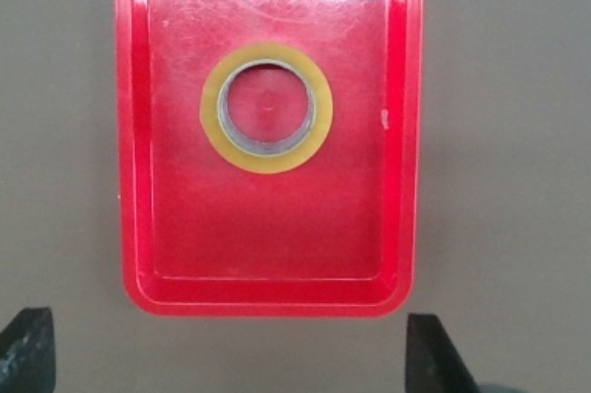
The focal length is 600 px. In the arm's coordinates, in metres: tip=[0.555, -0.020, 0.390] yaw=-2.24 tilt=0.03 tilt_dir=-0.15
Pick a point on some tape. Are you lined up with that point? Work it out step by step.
Tape: pixel (259, 157)
Where the gripper would land: (265, 134)
Gap right in the image ≈ -0.005 m
Gap up in the image ≈ -0.012 m
Image right, in the arm's axes = (cos(yaw), sin(yaw)) = (cos(-2.24), sin(-2.24)) = (-0.620, -0.784)
Image up, in the arm's axes = (-sin(yaw), cos(yaw)) = (0.784, -0.620)
Move = gap right · image right + gap up · image up = -0.005 · (-0.620, -0.784) + (-0.012) · (0.784, -0.620) = (-0.006, 0.011) m
Target = tip + move = (0.555, -0.020) + (-0.006, 0.011) = (0.549, -0.009) m
Distance to move = √((-0.006)² + 0.011²) = 0.013 m
Lined up (within 0.02 m)? 0.013 < 0.02, so yes
